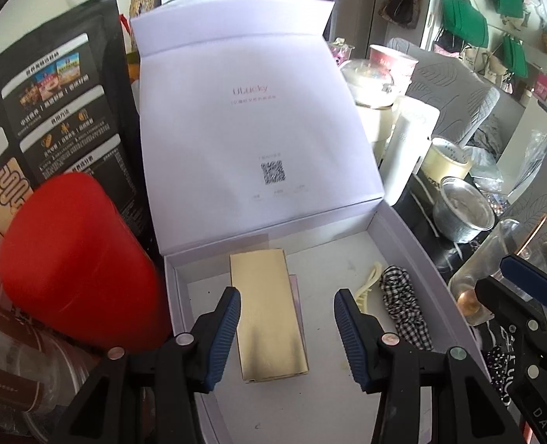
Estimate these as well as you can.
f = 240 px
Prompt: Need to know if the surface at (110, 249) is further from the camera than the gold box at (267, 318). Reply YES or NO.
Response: NO.

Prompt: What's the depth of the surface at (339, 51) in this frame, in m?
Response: 0.502 meters.

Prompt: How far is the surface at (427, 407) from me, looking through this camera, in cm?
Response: 14.1 centimeters.

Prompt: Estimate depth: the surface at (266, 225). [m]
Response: 0.205 meters.

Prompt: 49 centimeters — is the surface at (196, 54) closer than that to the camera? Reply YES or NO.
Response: YES.

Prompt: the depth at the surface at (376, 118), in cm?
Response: 24.9 centimeters.

